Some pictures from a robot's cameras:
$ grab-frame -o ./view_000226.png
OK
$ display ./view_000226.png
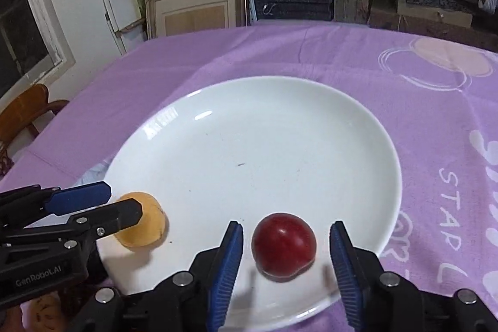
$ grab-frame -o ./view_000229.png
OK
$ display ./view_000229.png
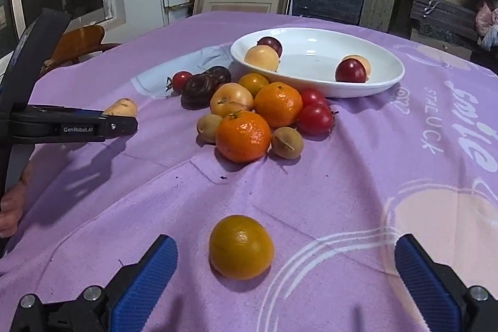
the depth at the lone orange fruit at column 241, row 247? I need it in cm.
13.7 centimetres
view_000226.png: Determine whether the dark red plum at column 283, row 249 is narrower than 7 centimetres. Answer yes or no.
yes
